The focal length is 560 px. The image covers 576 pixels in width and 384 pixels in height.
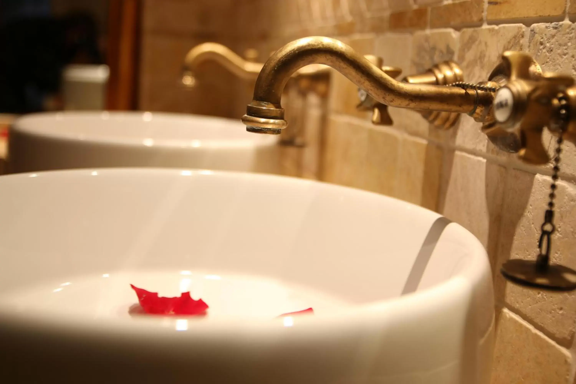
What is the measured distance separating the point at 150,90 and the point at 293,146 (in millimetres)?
716

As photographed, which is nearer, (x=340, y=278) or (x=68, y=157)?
(x=340, y=278)

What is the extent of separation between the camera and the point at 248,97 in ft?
4.68

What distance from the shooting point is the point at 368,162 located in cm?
81

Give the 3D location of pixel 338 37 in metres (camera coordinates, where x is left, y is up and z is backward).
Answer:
(-0.08, 0.25, -0.92)

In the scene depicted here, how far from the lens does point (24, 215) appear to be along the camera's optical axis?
50cm

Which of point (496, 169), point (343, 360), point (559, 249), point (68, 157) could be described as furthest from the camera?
point (68, 157)

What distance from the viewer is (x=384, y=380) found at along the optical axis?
255mm

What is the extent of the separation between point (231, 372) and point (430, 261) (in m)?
0.23

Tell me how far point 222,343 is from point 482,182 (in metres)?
0.35

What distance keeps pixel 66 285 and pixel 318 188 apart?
25 centimetres

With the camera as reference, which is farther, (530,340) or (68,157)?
(68,157)

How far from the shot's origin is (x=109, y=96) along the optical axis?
164cm

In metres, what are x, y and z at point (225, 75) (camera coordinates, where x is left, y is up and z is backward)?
(0.18, 0.34, -1.64)

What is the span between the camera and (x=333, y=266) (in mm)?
518

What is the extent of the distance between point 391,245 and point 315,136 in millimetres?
578

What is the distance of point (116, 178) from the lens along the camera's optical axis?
1.82ft

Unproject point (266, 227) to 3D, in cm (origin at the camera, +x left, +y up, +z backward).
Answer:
(2, -4, -56)

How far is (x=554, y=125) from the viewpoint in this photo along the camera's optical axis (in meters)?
0.33

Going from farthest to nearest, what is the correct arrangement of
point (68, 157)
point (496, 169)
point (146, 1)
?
1. point (146, 1)
2. point (68, 157)
3. point (496, 169)

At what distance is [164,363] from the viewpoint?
0.23 metres

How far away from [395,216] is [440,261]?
78 millimetres

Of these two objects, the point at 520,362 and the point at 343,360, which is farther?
the point at 520,362
